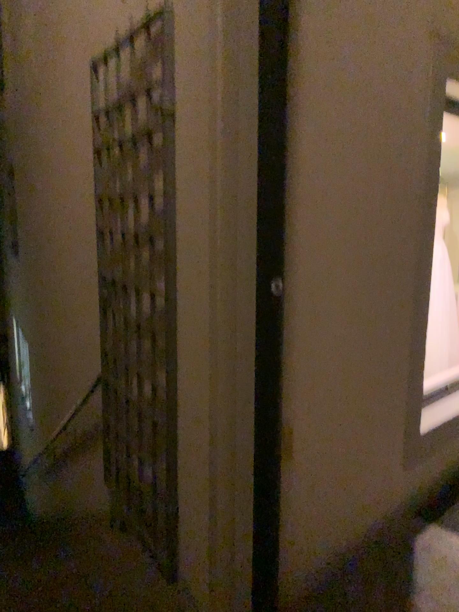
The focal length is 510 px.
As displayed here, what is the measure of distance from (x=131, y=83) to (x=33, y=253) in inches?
111

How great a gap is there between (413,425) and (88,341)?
262 cm

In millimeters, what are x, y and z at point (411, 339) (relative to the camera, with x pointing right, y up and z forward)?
(889, -196, 2467)

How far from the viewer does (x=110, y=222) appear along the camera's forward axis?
99.7 inches

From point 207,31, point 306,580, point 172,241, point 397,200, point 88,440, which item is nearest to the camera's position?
point 207,31

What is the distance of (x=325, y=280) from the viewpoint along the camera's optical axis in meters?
1.88

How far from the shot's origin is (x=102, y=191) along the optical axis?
8.23 feet

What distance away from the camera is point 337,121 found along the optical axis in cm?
179

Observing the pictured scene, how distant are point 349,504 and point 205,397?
1001 millimetres

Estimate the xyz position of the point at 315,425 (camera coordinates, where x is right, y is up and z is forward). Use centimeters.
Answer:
(34, -49, 196)

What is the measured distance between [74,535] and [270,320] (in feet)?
4.71

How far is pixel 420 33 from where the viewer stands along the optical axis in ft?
6.91

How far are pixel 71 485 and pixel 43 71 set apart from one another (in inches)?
130

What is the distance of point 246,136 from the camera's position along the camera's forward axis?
143cm

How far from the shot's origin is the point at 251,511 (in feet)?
5.39

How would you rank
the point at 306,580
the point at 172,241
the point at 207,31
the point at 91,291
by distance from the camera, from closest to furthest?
the point at 207,31, the point at 172,241, the point at 306,580, the point at 91,291

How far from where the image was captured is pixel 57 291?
14.6 ft

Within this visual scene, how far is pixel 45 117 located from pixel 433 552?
4.07m

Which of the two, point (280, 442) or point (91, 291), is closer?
point (280, 442)

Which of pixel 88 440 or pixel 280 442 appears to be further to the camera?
pixel 88 440

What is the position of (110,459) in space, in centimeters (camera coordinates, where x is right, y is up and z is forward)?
(-67, -90, 286)

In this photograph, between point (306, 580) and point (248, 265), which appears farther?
point (306, 580)

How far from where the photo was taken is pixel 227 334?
158 cm
